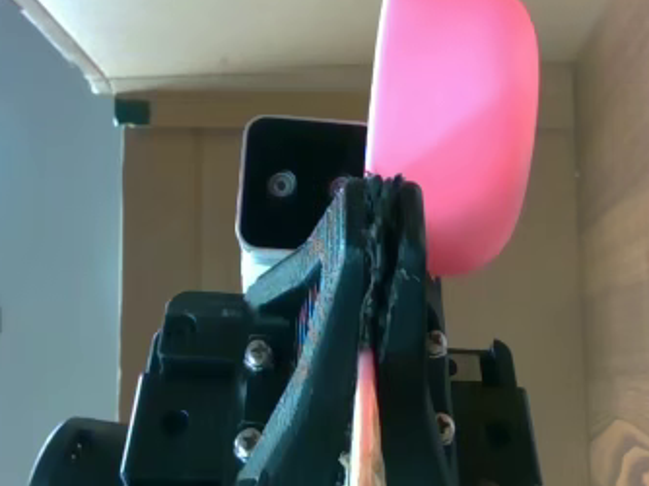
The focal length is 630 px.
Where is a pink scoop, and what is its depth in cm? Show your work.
Location: (455, 86)
Opposite edges: (371, 113), (533, 131)
Span in pixels = √((533 - 371)² + (131 - 113)²) = 163 px
Physical span ≈ 3.3 cm
Distance from the camera = focal length · physical span / span in pixels = 630 · 3.3 / 163 = 12.8 cm
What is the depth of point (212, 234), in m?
1.017
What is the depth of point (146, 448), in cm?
15.6
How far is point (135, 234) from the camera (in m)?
1.026
